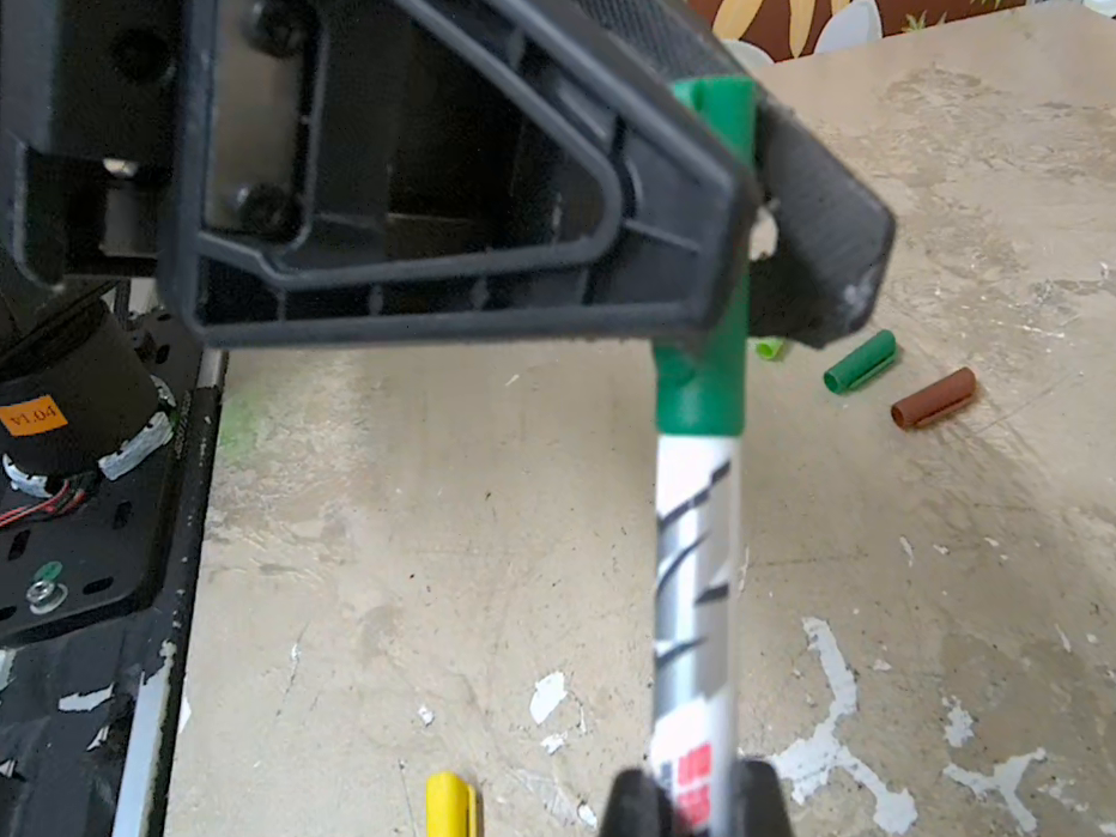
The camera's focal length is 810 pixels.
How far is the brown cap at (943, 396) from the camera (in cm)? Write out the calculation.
True size: about 4.2 cm
Opposite edges: (894, 422), (975, 380)
Size in the image = sqrt((975 - 894)^2 + (422 - 380)^2) = 91 px
Depth = focal length * true size / size in the image = 810 * 4.2 / 91 = 37.4 cm
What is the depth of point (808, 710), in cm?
27.1
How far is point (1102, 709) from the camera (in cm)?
26.2
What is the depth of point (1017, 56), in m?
0.644
